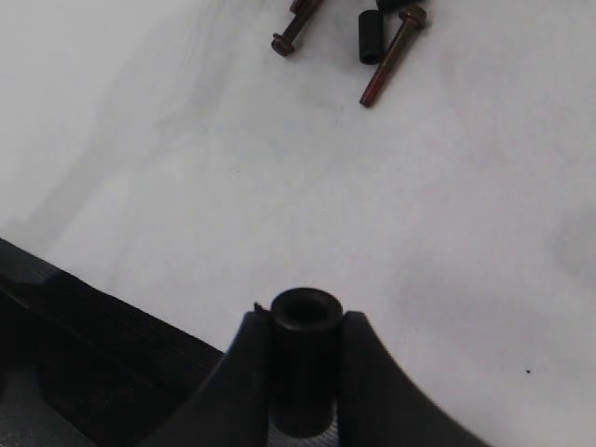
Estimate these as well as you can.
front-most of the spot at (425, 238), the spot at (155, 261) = The spot at (425, 238)
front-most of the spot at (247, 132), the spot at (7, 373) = The spot at (247, 132)
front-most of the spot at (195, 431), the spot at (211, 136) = The spot at (195, 431)
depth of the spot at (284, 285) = 34 cm
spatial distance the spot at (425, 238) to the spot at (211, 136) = 20 cm
